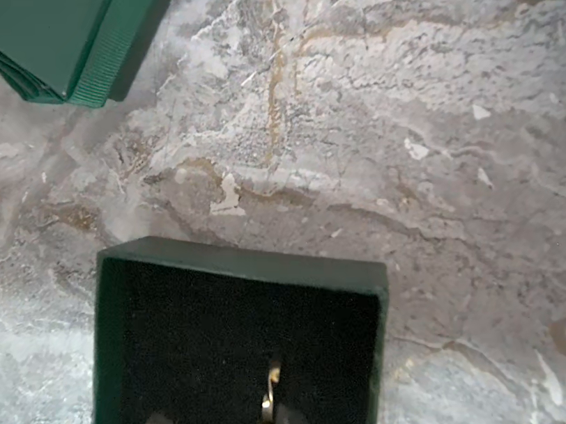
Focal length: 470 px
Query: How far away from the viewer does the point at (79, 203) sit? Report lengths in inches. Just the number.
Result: 6.8
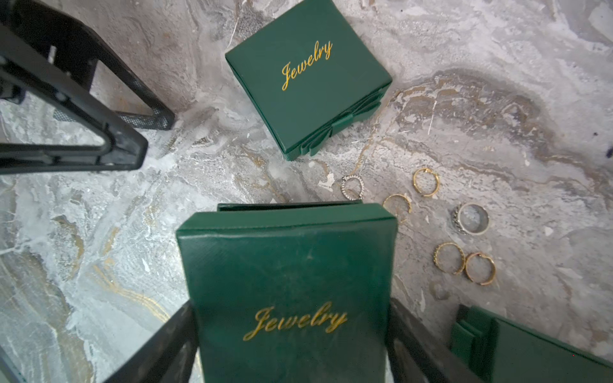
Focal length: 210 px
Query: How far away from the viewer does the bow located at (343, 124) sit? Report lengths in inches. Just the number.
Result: 5.7
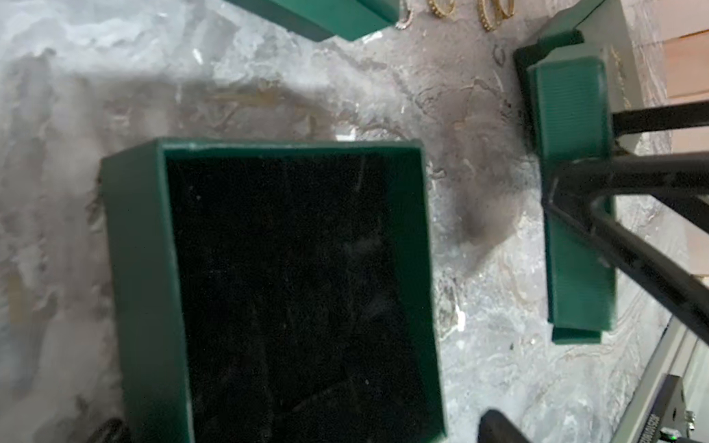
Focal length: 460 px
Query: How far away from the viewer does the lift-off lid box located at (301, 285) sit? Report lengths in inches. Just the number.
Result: 5.2
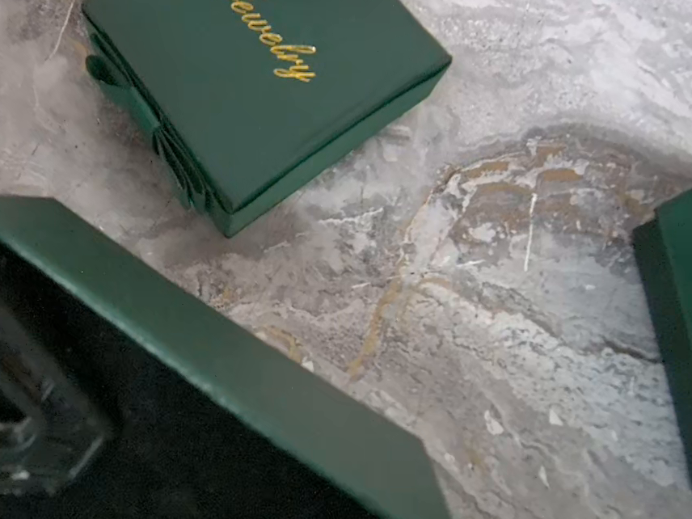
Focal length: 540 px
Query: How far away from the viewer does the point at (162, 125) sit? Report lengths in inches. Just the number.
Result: 6.2
